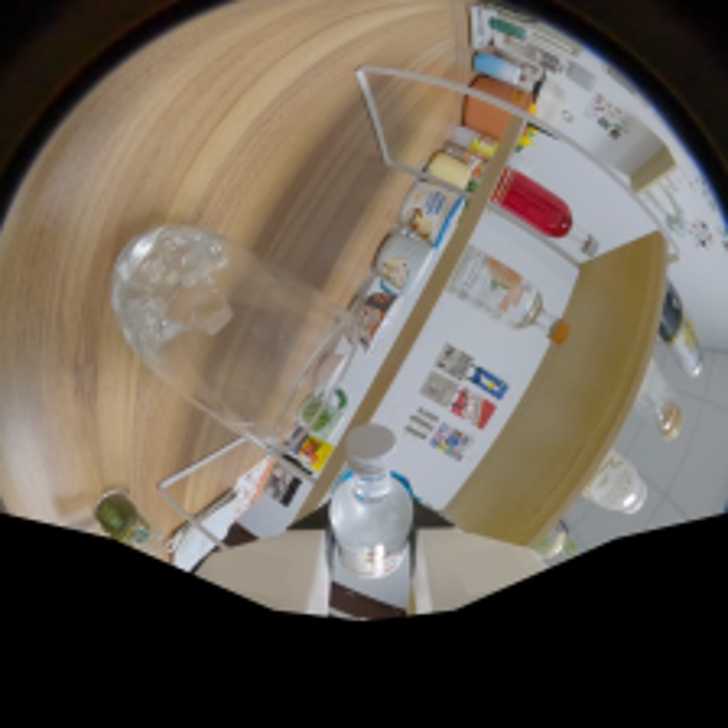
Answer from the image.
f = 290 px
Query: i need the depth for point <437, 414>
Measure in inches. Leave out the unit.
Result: 78.7
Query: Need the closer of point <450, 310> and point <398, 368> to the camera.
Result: point <398, 368>
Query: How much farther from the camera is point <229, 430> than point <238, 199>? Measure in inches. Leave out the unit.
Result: 7.4
